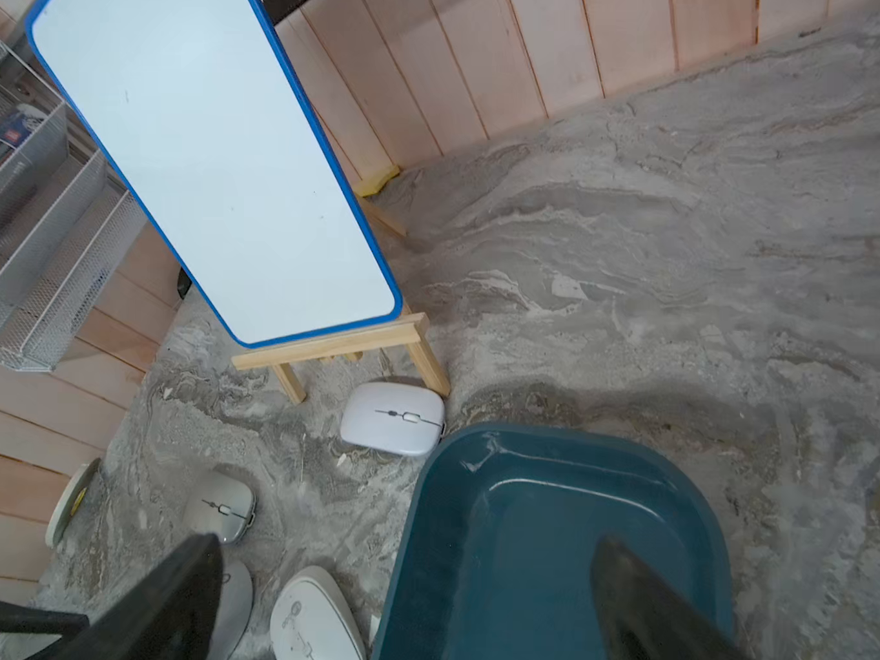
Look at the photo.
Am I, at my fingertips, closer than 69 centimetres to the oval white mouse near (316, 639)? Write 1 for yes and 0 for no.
1
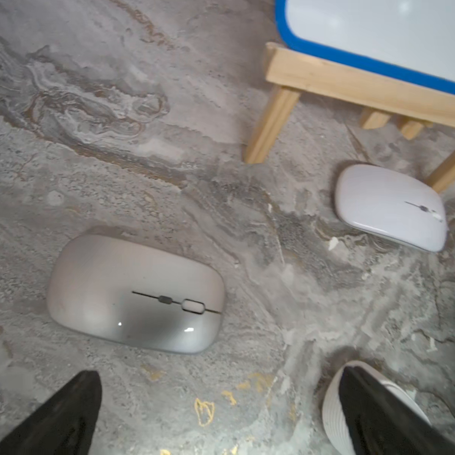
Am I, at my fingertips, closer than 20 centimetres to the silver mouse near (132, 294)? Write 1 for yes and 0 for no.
1
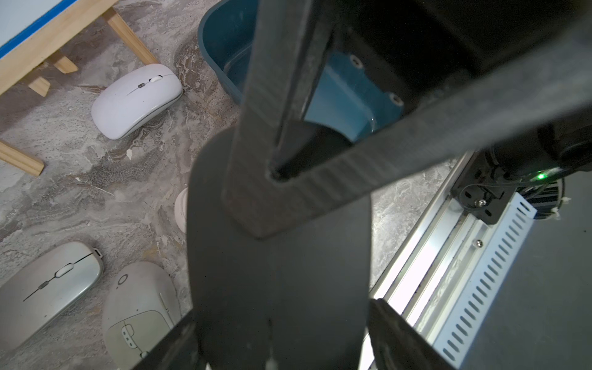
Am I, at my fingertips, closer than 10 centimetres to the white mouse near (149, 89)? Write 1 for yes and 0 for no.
0
